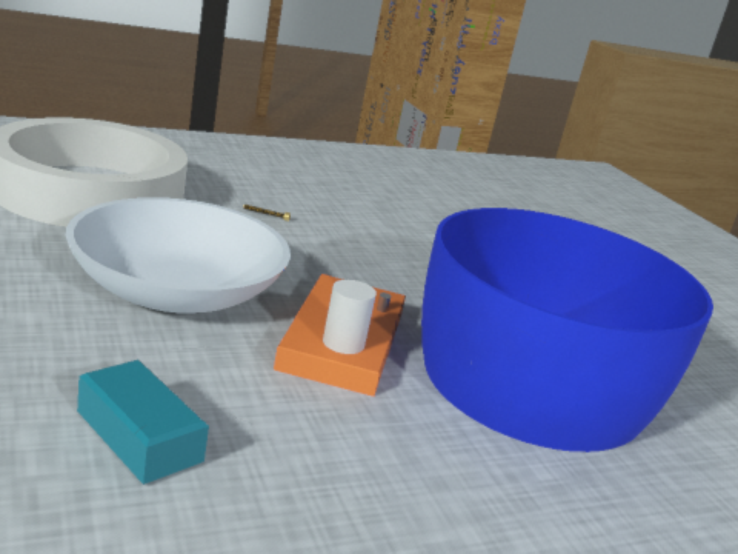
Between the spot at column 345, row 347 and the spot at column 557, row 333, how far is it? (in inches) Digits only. 3.2
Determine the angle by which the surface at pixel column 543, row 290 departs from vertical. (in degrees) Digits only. 10
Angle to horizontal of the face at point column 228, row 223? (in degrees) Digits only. 61
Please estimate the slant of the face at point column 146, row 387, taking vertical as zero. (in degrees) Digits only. 90
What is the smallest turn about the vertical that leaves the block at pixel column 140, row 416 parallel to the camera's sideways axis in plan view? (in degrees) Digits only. 46
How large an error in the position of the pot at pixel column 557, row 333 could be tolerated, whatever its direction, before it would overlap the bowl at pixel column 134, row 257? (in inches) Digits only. 2.2
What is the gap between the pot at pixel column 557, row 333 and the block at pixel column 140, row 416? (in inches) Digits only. 3.7
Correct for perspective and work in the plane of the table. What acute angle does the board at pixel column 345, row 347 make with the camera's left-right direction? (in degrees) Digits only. 80
